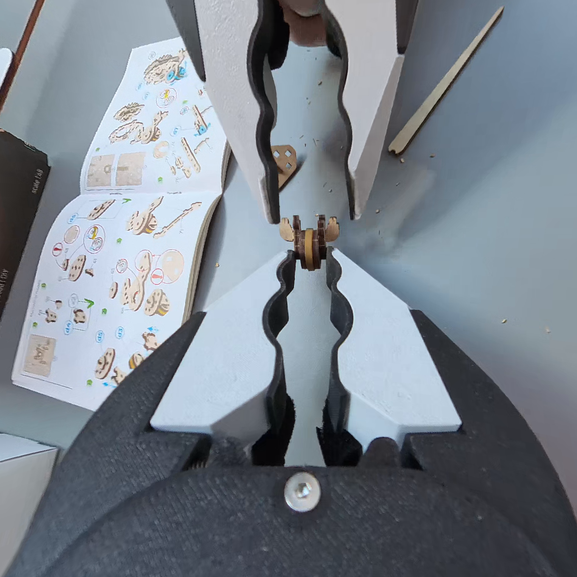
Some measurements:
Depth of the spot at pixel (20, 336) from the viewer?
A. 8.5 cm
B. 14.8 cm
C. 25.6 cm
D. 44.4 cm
C. 25.6 cm
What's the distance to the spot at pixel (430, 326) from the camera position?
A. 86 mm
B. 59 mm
A. 86 mm
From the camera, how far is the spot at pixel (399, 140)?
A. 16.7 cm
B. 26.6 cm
A. 16.7 cm
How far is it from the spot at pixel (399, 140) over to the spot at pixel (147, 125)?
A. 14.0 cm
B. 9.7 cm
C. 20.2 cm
C. 20.2 cm
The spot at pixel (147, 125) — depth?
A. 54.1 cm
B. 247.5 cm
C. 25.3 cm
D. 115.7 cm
C. 25.3 cm
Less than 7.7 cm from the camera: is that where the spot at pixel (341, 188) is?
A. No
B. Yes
A. No
